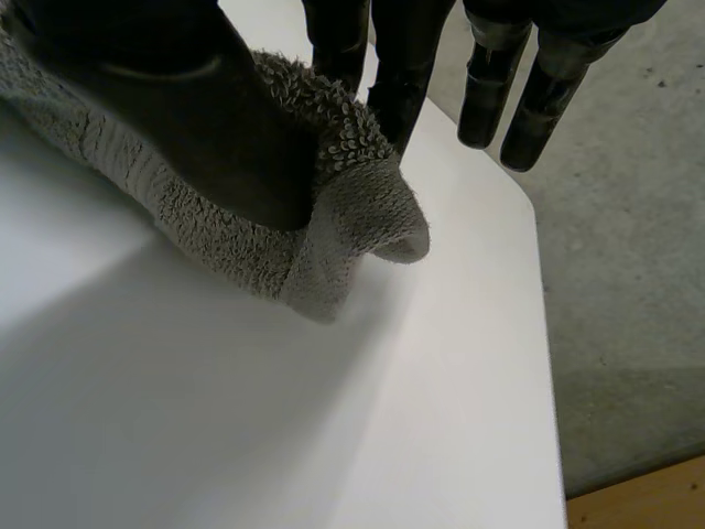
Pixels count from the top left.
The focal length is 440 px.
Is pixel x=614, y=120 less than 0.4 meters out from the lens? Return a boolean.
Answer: false
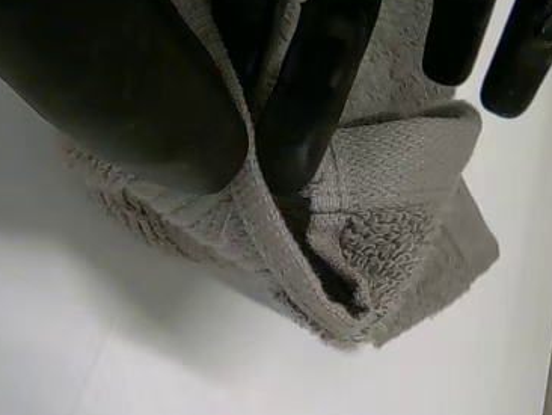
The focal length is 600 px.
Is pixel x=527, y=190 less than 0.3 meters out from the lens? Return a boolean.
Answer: false
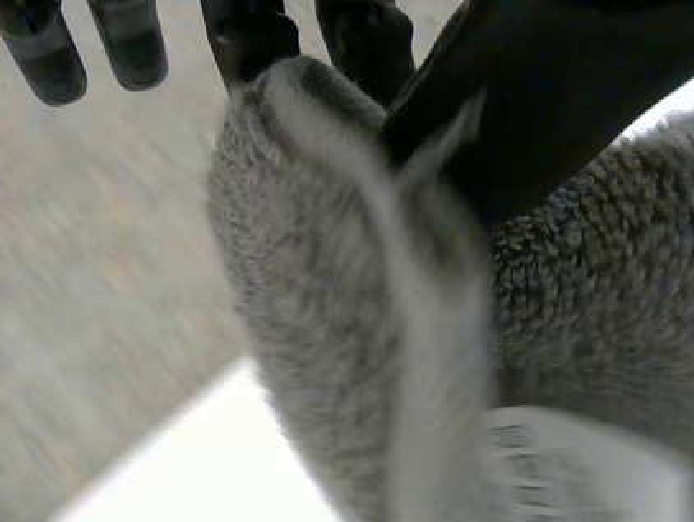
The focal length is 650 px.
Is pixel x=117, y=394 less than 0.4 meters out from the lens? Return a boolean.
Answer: false
